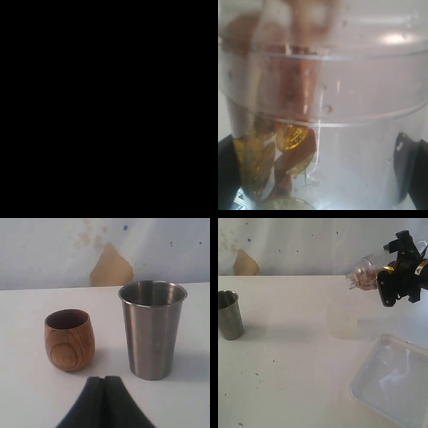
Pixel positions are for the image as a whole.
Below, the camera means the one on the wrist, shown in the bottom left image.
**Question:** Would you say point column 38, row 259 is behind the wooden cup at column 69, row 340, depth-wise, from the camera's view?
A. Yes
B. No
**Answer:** A

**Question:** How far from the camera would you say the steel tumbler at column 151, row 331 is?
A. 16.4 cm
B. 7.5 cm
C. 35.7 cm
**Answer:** C

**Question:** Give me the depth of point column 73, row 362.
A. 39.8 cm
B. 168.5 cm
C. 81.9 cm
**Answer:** A

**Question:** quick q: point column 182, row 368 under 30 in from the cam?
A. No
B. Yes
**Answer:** B

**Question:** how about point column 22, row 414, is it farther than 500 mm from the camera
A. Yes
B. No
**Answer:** B

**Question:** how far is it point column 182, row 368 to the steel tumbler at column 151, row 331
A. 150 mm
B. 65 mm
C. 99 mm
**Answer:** C

